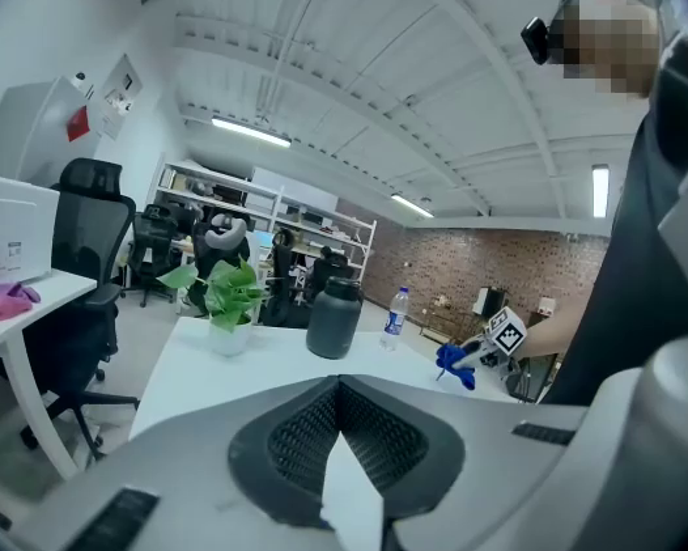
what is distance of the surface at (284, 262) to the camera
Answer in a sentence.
It's about 5 ft away.
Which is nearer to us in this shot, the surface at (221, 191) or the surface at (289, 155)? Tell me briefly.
Should be the surface at (289, 155).
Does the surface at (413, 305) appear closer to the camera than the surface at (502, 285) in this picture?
no
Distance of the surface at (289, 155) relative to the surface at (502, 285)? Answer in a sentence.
It comes to 16 ft.
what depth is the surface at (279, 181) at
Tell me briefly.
Roughly 16 ft.
